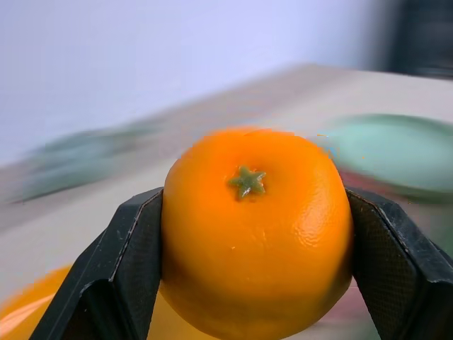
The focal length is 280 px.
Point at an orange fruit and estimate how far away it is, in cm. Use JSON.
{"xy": [255, 234], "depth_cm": 7.2}
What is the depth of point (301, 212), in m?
0.074
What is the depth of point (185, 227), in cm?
7.6
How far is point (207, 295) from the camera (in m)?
0.073
